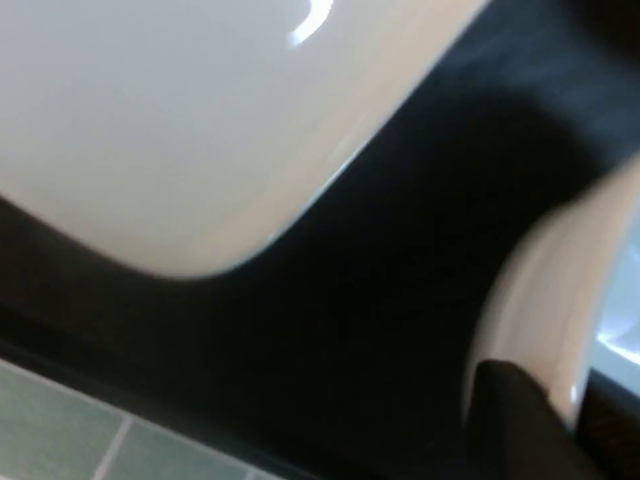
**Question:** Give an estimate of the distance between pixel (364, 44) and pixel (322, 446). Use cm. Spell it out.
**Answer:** Thirteen centimetres.

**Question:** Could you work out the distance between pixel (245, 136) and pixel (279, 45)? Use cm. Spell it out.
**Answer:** Three centimetres.

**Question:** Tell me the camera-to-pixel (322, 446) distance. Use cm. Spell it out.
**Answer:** Twenty-one centimetres.

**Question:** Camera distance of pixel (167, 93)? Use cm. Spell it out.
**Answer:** Seventeen centimetres.

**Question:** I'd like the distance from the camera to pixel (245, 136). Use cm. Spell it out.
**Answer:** Eighteen centimetres.

